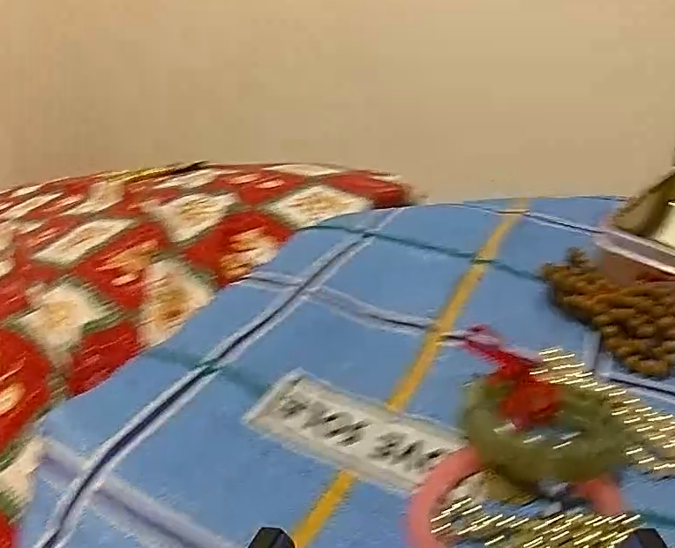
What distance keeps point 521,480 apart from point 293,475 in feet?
0.268

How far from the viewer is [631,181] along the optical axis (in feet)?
4.002

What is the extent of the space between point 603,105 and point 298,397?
1.233 m

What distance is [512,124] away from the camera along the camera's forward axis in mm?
1276

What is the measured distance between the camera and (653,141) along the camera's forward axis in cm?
115.0

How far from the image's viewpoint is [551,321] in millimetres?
265

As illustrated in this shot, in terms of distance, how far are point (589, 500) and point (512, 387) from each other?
53 mm

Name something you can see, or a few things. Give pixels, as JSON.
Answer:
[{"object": "green bangle", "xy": [538, 439]}]

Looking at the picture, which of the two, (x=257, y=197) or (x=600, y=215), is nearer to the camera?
(x=600, y=215)

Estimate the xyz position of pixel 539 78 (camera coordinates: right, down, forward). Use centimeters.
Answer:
(45.4, -49.2, 119.6)

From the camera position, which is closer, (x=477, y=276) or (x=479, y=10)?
(x=477, y=276)

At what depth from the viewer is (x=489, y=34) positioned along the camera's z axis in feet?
3.914

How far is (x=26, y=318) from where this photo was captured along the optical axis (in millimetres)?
315

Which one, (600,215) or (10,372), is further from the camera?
(600,215)

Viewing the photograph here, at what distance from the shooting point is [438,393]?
225 mm

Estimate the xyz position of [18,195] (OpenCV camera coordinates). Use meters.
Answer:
(-0.492, -0.145, 0.729)

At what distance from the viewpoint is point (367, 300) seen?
0.937ft

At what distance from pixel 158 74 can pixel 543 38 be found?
1090mm
